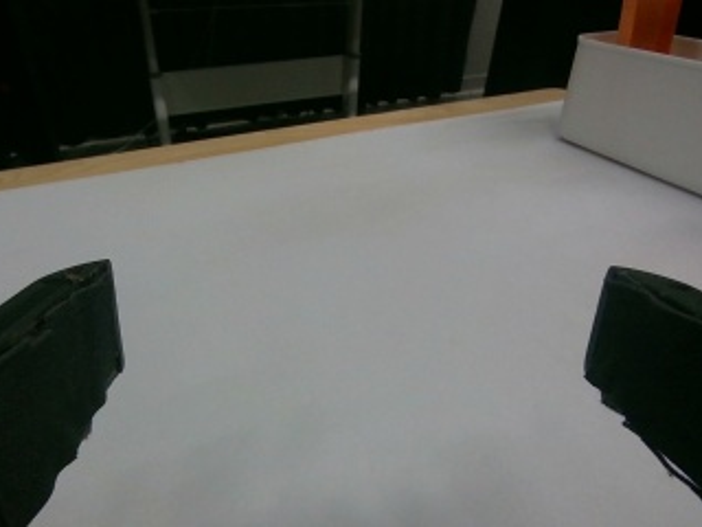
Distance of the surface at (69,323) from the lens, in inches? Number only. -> 2.8
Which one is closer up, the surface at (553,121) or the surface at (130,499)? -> surface at (130,499)
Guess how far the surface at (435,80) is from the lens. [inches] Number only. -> 107.4
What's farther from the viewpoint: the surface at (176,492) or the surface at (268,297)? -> surface at (268,297)
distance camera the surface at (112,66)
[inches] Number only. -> 73.3
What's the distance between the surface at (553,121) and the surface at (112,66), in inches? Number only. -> 74.4
